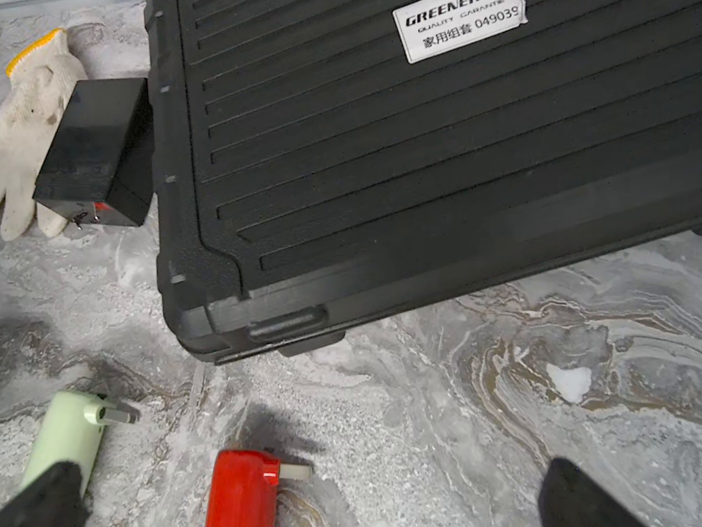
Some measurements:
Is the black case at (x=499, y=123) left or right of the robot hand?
Right
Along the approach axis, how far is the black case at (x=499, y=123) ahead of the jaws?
6.6 in
